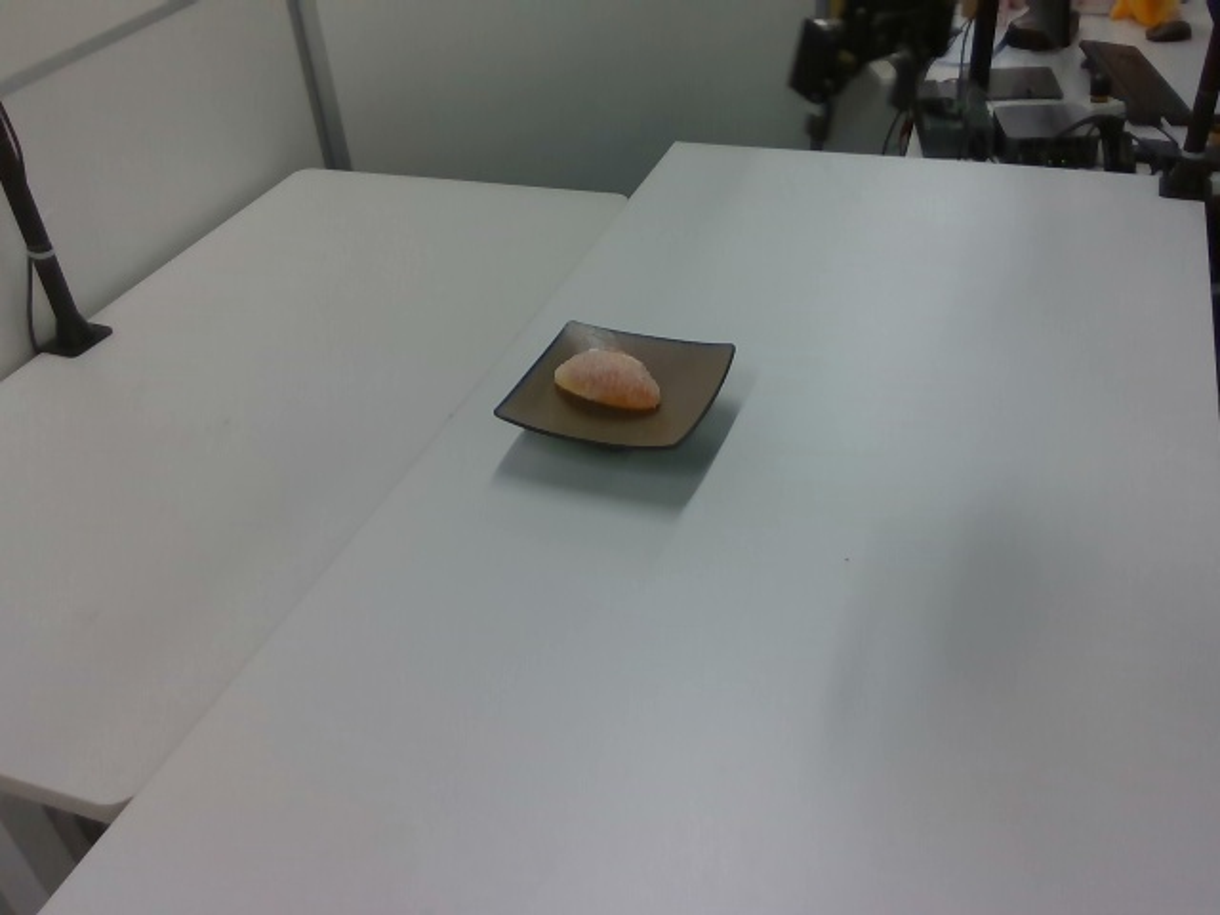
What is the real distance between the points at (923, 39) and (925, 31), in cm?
0.7
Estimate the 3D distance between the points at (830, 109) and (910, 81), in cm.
9.0
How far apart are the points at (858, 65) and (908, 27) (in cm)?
4.9
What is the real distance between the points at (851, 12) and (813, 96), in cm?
6.7
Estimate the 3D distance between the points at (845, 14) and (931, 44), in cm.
11.3
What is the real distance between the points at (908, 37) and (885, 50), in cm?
2.0
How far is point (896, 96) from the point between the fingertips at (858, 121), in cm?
4.4
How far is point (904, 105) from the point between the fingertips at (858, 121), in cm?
4.4
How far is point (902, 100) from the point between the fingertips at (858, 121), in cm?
4.4
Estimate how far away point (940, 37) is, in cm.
96.3
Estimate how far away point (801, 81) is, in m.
0.932
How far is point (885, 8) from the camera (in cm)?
88.2
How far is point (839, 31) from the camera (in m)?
0.905
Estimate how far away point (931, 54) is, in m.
0.979
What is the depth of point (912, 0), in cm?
87.9
